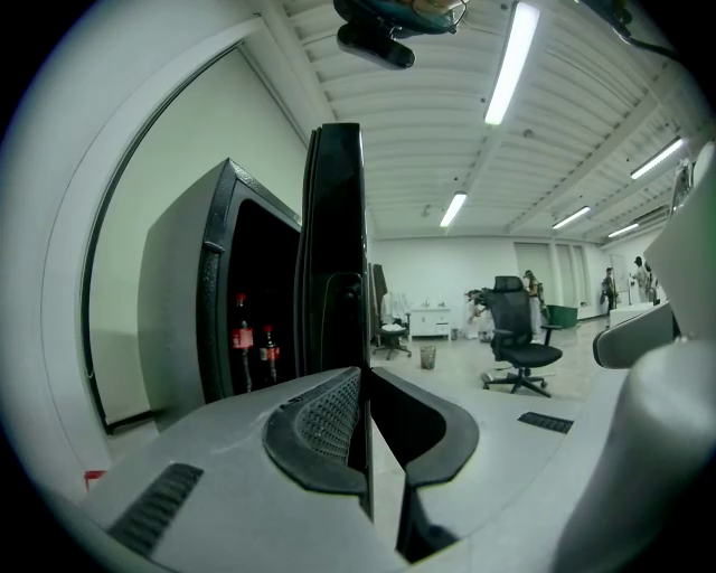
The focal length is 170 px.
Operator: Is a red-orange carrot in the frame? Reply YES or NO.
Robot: NO
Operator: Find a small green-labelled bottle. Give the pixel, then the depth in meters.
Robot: Can't see any small green-labelled bottle
